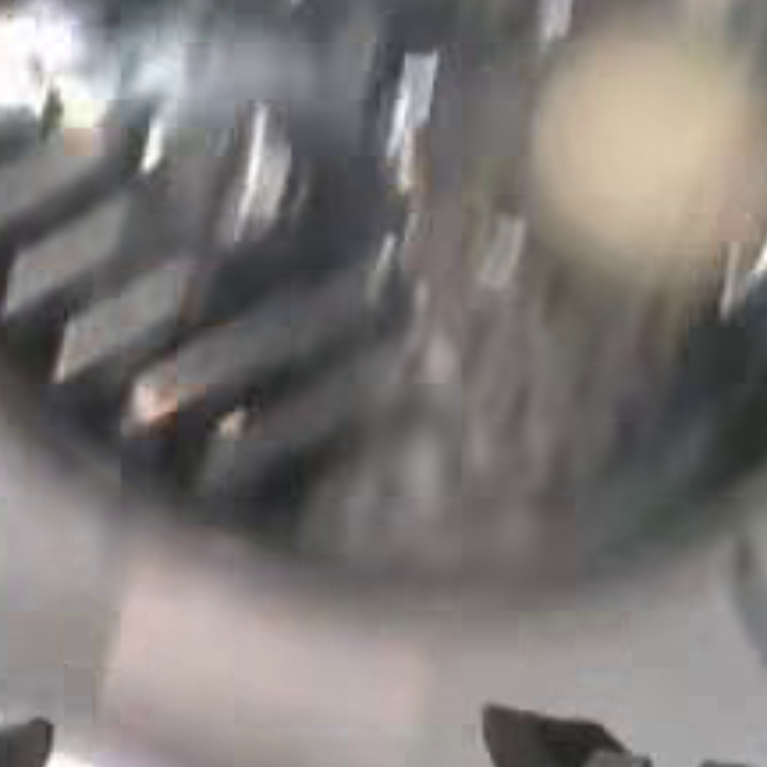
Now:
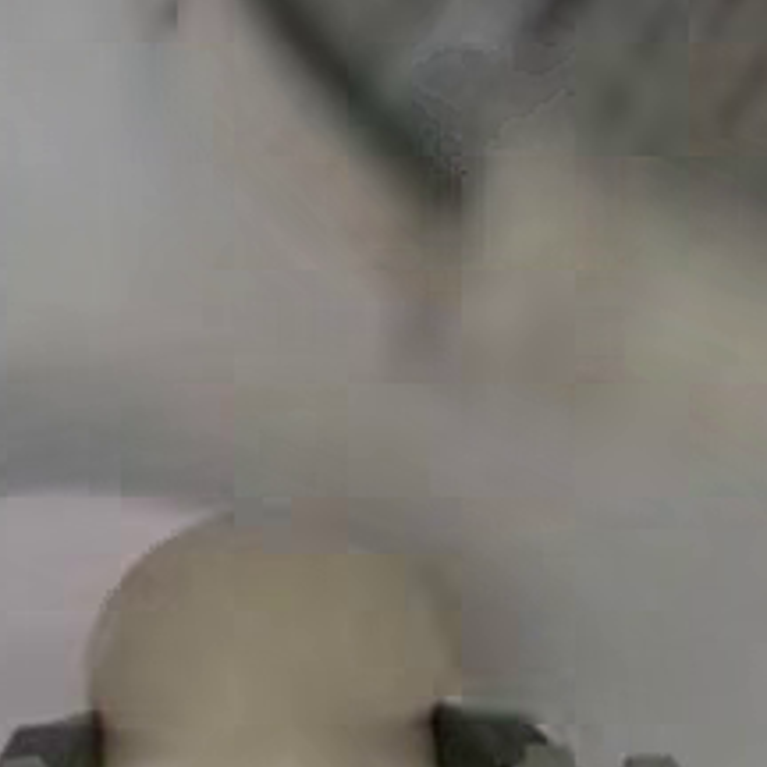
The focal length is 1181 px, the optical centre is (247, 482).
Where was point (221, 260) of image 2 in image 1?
[40, 499]
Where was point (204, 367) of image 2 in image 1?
[30, 594]
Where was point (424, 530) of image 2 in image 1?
[235, 718]
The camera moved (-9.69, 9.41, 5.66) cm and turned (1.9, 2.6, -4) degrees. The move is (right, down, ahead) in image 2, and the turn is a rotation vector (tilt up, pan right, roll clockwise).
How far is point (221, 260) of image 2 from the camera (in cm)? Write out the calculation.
Match in image 1: (40, 499)
Lens distortion: small
With the camera's turn undone = (40, 499) rotated by (-1.9, -2.6, 4) degrees = (-18, 522)
Disparity in y = 522 - 260 = 262 px
Pixels from centre = 522 - 482 = 40 px
Depth = (focal length * move down - pixels from centre * move ahead) / disparity = (1181 * 9.41 - 40 * 5.66) / 262 = (11113.21 - 226.4) / 262 = 10886.81 / 262 = 41.6 cm
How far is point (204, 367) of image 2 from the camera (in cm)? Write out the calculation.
Match in image 1: (30, 594)
Lens distortion: small
With the camera's turn undone = (30, 594) rotated by (-1.9, -2.6, 4) degrees = (-36, 617)
Disparity in y = 617 - 367 = 250 px
Pixels from centre = 617 - 482 = 135 px
Depth = (focal length * move down - pixels from centre * move ahead) / disparity = (1181 * 9.41 - 135 * 5.66) / 250 = (11113.21 - 764.1) / 250 = 10349.11 / 250 = 41.4 cm
